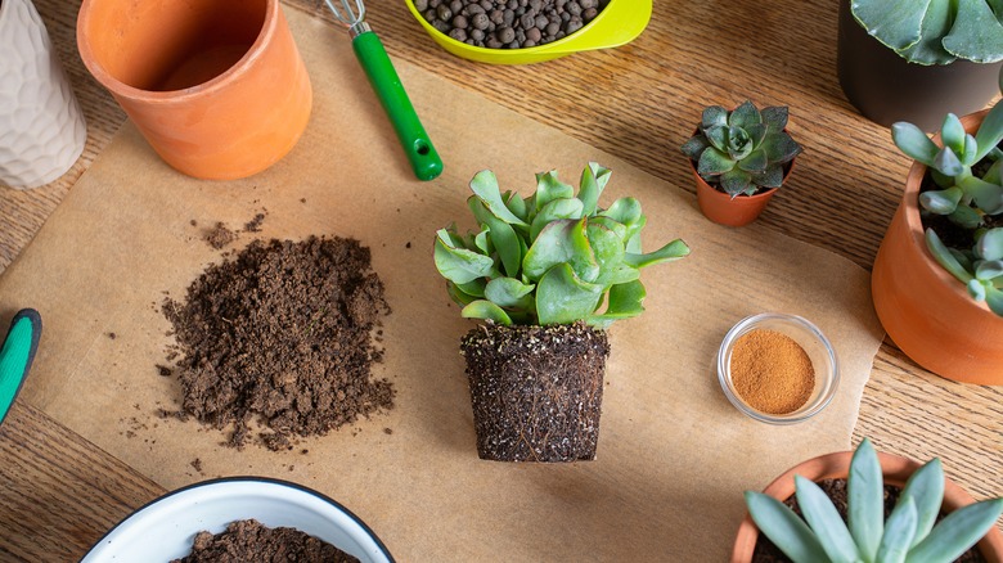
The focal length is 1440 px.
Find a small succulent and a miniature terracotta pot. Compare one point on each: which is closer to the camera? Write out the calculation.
Small succulent: at (548, 255), depth ≈ 74.9 cm
Miniature terracotta pot: at (731, 205), depth ≈ 82.9 cm
Compare the depths: 74.9 < 82.9
Closer to the camera: small succulent
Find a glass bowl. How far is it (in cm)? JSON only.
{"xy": [813, 352], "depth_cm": 82.9}
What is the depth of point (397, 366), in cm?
84.6
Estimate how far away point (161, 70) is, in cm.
87.6
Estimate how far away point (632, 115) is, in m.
0.890
